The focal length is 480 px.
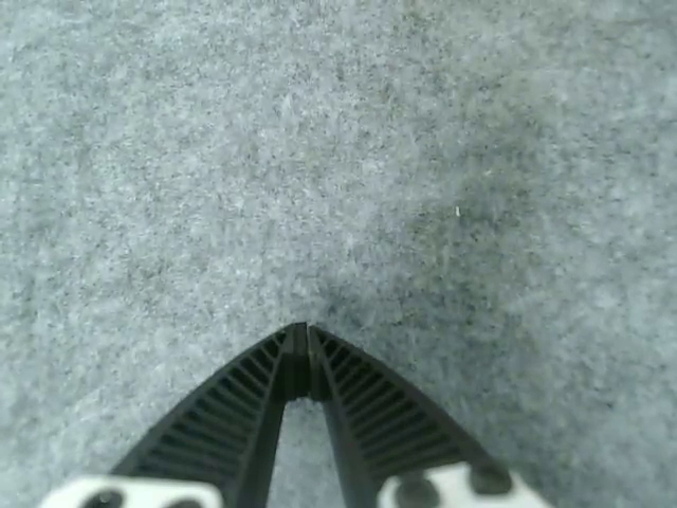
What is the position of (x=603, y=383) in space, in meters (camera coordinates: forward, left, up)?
(0.148, -0.083, -0.040)

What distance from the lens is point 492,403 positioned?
14.8 centimetres

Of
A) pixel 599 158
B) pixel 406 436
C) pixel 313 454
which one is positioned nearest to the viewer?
pixel 406 436

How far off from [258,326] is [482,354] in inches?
2.88

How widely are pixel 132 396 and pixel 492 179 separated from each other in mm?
140

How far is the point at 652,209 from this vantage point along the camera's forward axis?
0.162 metres

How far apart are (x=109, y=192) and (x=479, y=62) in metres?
0.144

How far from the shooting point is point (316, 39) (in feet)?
0.611

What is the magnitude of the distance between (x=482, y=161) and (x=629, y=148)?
0.051m

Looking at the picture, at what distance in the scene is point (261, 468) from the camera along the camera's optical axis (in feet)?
0.289

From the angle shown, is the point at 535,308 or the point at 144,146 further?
the point at 144,146

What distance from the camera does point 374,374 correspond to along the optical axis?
0.105 m

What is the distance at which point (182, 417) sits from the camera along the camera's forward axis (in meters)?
0.091

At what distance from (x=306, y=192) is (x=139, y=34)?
9.7 centimetres

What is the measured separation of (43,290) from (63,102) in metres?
0.073

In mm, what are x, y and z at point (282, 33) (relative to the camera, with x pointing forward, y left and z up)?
(188, 21, 86)

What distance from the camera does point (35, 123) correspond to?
18.2cm

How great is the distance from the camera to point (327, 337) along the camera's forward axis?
121mm

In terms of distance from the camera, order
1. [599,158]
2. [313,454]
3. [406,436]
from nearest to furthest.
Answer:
1. [406,436]
2. [313,454]
3. [599,158]

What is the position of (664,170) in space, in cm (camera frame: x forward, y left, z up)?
(16.5, -11.3, 2.9)

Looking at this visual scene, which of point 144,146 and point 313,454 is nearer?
point 313,454

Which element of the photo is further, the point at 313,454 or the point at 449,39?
the point at 449,39

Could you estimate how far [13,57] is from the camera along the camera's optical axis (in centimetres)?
19.1
